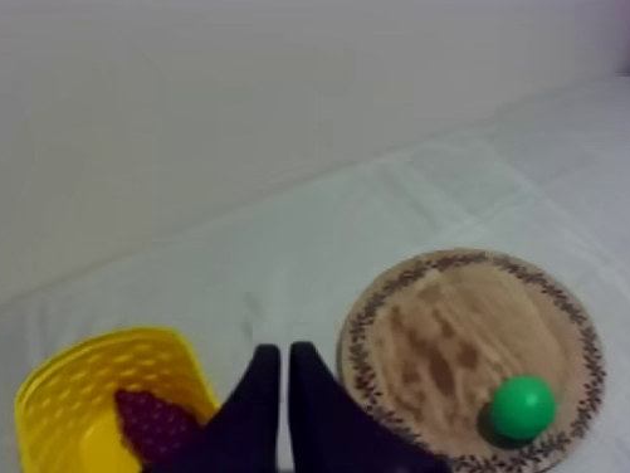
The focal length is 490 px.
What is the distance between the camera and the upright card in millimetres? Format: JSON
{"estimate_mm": null}

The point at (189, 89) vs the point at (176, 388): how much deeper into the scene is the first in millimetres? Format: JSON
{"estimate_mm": 98}

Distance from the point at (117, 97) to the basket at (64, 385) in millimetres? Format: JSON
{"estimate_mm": 338}

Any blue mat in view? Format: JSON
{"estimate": false}

